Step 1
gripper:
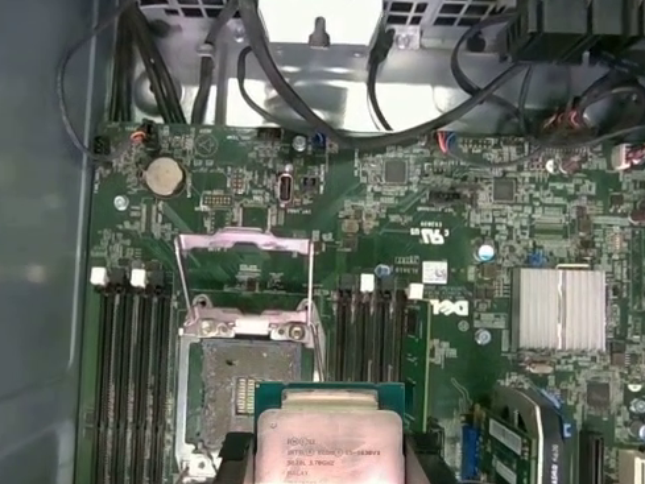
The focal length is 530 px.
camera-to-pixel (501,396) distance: 24.5 centimeters.
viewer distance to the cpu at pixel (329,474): 15.1 centimeters.
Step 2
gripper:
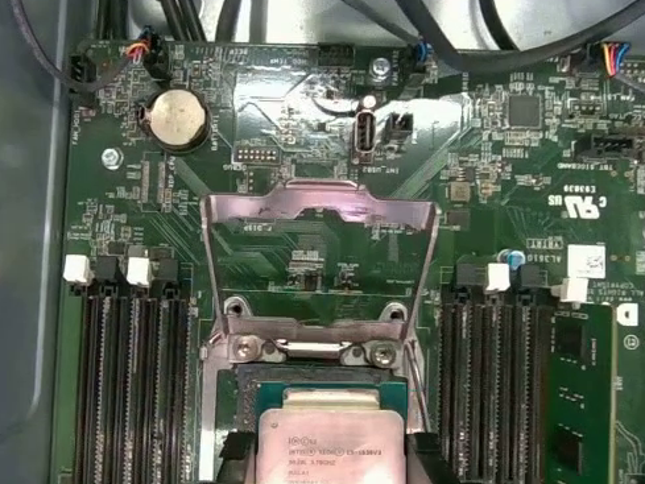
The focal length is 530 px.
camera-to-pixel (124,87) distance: 18.6 centimeters.
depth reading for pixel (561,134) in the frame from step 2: 18.9 centimeters.
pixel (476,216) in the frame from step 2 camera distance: 18.6 centimeters.
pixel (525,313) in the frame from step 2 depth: 17.9 centimeters.
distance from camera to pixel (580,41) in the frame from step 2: 18.3 centimeters.
